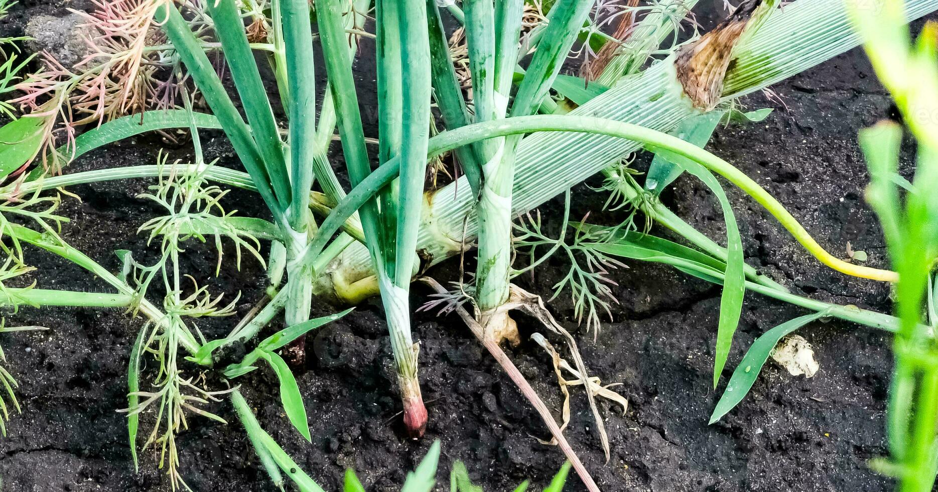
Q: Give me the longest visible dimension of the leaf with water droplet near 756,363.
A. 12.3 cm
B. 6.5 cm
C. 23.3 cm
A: B. 6.5 cm
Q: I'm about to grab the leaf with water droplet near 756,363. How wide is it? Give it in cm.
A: 0.8 cm
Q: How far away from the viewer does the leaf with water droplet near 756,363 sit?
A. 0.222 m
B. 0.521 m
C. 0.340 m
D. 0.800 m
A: C. 0.340 m
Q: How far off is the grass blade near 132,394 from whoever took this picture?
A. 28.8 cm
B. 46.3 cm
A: A. 28.8 cm
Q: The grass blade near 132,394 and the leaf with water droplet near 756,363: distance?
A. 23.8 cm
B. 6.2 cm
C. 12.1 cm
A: A. 23.8 cm
